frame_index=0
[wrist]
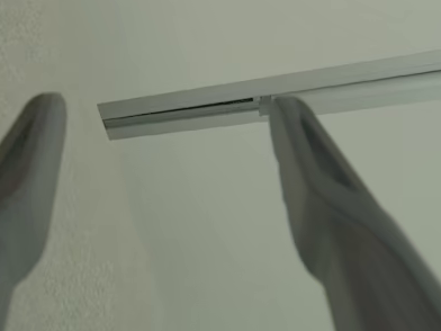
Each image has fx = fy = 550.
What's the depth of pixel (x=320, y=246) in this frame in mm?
Approximately 84mm.
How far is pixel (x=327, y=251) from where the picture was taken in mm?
Approximately 81mm.
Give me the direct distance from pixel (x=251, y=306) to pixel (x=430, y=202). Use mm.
Approximately 351mm.
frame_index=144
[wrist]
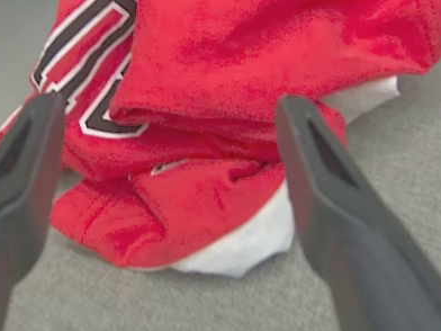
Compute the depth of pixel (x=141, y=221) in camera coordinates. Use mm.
Approximately 217mm.
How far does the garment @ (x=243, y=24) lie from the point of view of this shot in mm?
Approximately 203mm.
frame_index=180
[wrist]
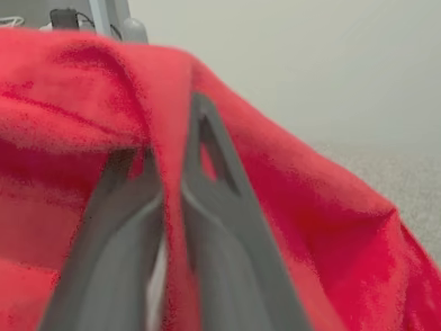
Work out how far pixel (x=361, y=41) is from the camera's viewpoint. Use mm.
Approximately 629mm.
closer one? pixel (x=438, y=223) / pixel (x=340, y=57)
Pixel (x=438, y=223).
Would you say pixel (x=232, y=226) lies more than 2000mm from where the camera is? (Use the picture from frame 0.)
Nope.
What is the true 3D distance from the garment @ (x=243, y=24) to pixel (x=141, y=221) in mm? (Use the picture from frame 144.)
Approximately 85mm.
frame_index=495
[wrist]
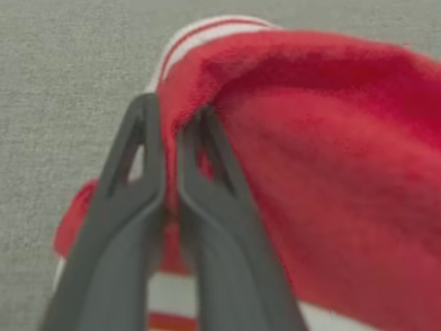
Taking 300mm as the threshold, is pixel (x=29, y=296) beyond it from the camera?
Nope.
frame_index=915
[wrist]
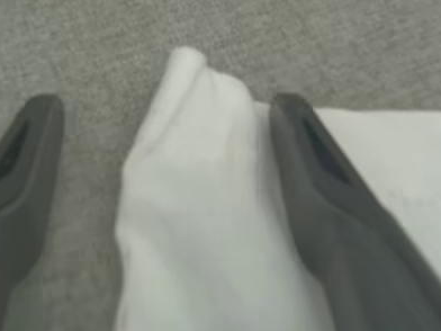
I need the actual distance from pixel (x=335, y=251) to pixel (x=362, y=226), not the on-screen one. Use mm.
Approximately 5mm.
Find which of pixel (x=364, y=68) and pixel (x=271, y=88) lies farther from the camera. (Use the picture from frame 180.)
Pixel (x=271, y=88).
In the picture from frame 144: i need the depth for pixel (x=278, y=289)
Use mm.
Approximately 199mm.
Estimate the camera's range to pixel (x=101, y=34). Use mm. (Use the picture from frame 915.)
Approximately 119mm.
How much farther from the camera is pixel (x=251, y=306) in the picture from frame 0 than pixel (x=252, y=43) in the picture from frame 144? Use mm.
785mm.
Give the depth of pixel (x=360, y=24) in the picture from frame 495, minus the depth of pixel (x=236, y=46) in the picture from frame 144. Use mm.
66mm.
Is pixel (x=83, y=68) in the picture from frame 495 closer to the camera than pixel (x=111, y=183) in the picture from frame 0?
Yep.
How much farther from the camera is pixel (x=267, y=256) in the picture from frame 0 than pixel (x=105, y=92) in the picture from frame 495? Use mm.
707mm.
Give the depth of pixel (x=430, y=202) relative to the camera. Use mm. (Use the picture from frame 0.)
Approximately 836mm.
